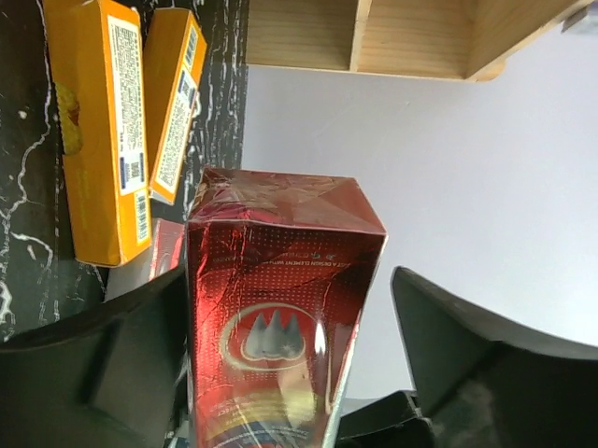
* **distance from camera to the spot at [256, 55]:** 701 mm
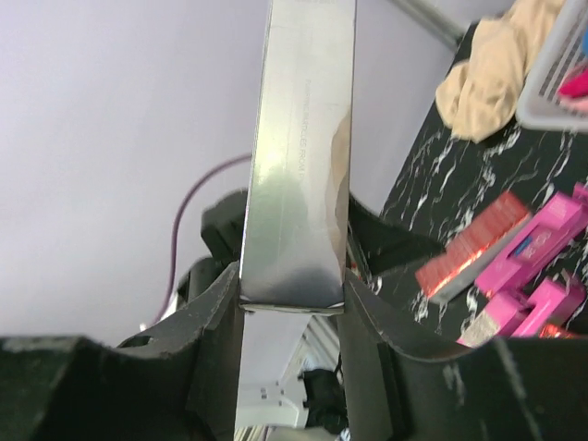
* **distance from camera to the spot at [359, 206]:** 345 mm
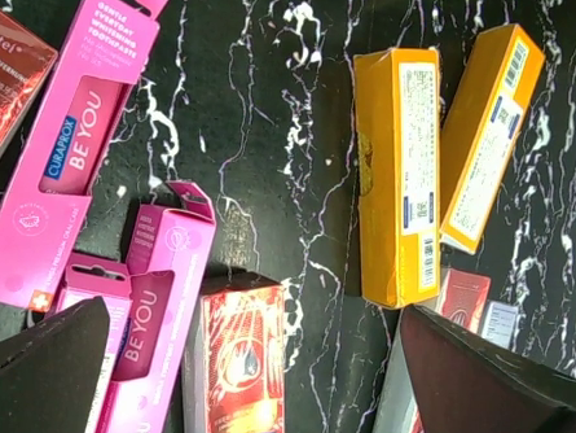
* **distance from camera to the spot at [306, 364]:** 384 mm
